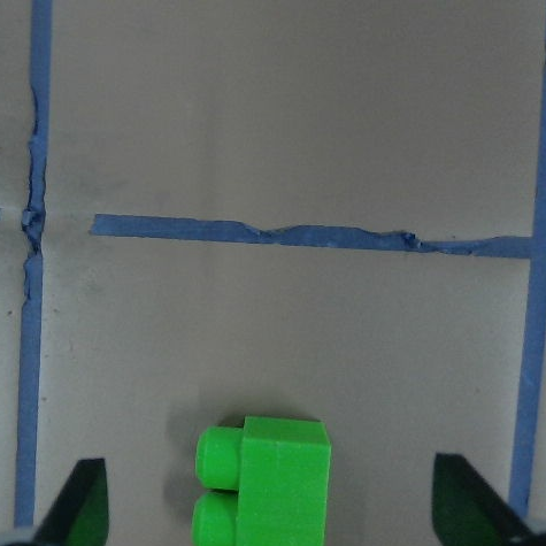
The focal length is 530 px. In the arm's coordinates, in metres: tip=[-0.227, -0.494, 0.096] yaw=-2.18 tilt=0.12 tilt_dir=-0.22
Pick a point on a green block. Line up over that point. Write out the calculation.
Green block: pixel (269, 464)
Where the gripper would land: (262, 394)
Offset right in the image: about 0.002 m
Offset up in the image: about -0.023 m
Image right, in the arm's axes = (cos(yaw), sin(yaw)) = (cos(-2.18), sin(-2.18)) = (-0.572, -0.820)
Image up, in the arm's axes = (-sin(yaw), cos(yaw)) = (0.820, -0.572)
Move = offset right * image right + offset up * image up = 0.002 * (-0.572, -0.820) + (-0.023) * (0.820, -0.572) = (-0.020, 0.012) m
New position = tip + move = (-0.227, -0.494) + (-0.020, 0.012) = (-0.247, -0.482) m
Distance to move = sqrt((-0.020)^2 + 0.012^2) = 0.023 m
Already lined up (within 0.02 m)? 0.023 >= 0.02, so no
